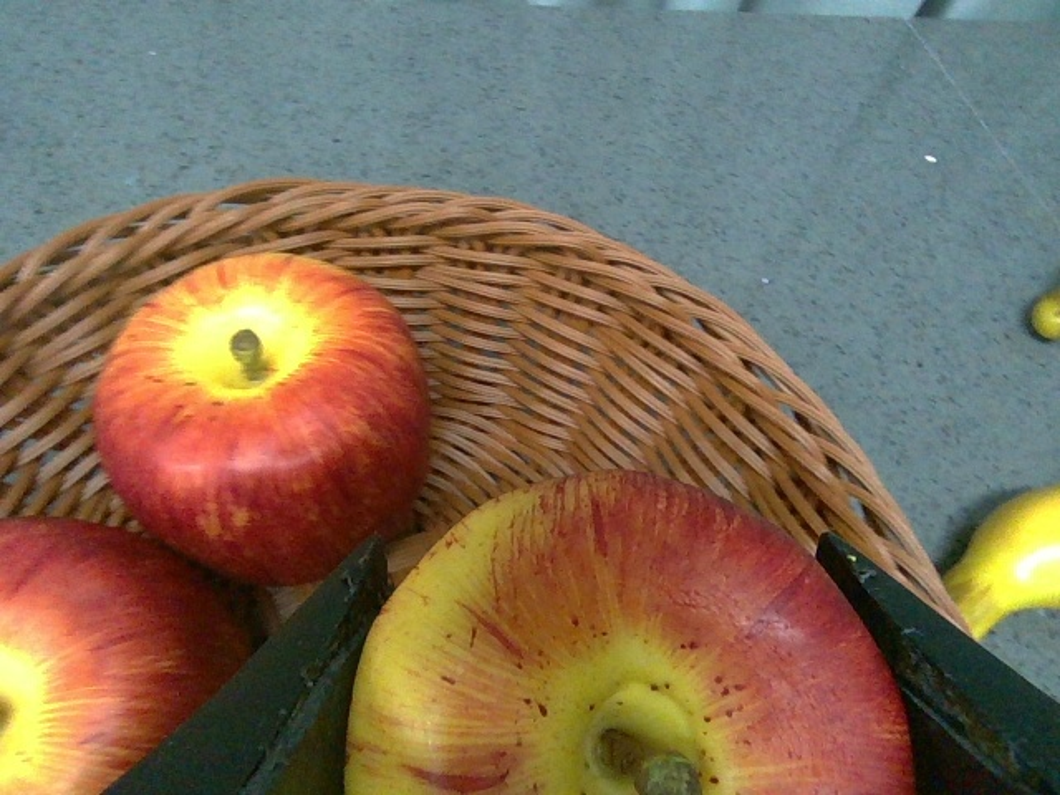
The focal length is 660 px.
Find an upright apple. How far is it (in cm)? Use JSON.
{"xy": [262, 416], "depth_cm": 12.4}
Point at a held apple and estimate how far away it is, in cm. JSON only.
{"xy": [630, 648], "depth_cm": 7.2}
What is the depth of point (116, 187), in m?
0.26
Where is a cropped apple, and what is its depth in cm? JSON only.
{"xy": [83, 664], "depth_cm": 10.2}
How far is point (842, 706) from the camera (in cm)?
6.8
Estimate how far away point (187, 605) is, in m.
0.12
